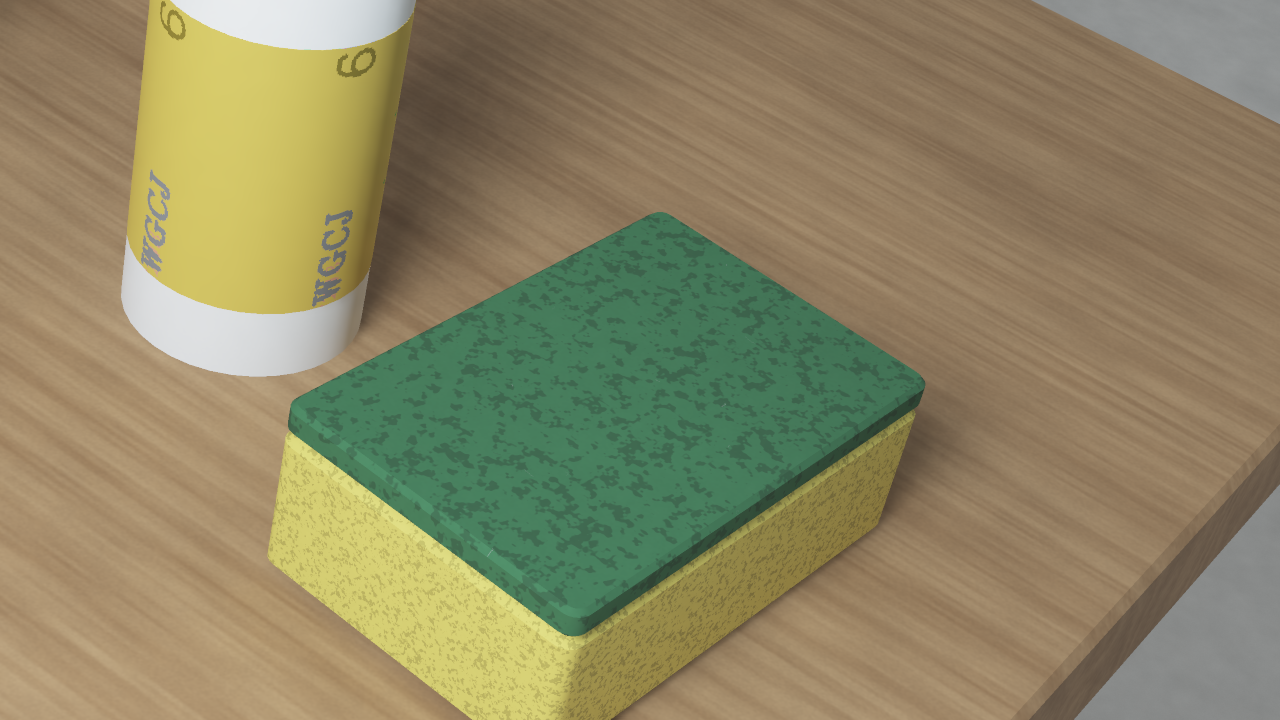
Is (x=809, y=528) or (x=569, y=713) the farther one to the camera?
(x=809, y=528)

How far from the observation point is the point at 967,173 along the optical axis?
1.945ft

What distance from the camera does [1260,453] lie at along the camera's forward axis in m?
0.529

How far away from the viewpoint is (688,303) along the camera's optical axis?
0.464 m

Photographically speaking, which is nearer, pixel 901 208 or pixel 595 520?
pixel 595 520

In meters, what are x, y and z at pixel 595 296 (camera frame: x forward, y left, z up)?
(0.460, 0.008, 0.012)

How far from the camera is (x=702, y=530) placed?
16.31 inches

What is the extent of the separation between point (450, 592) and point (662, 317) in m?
0.076

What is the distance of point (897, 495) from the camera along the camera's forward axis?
49.1cm

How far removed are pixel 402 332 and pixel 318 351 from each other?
0.022m

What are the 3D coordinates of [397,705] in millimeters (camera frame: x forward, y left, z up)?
(420, 40, -57)

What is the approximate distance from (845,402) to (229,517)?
11.1 centimetres

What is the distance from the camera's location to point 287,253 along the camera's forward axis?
1.521 feet

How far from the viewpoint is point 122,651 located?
16.40 inches

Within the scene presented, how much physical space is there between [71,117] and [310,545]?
5.91 inches

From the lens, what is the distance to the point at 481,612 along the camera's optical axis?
15.97 inches

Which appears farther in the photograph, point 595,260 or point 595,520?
point 595,260

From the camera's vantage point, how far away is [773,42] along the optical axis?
24.54 inches

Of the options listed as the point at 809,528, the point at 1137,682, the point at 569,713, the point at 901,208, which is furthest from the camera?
the point at 1137,682

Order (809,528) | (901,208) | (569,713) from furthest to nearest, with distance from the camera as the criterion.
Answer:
(901,208)
(809,528)
(569,713)

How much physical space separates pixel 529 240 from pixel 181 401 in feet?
0.312

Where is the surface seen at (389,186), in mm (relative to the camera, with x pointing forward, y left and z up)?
(540, 53, 37)

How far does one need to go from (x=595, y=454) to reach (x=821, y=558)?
0.061 meters
